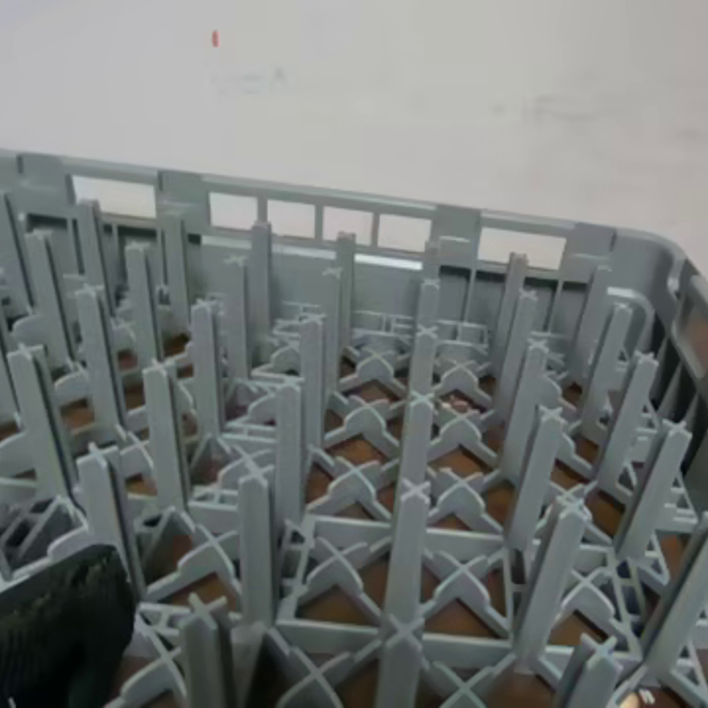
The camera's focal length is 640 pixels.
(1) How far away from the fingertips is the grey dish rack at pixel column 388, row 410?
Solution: 0.283 metres.
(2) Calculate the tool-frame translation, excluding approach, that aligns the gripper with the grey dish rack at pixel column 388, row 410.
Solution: Left 0.024 metres and down 0.123 metres.
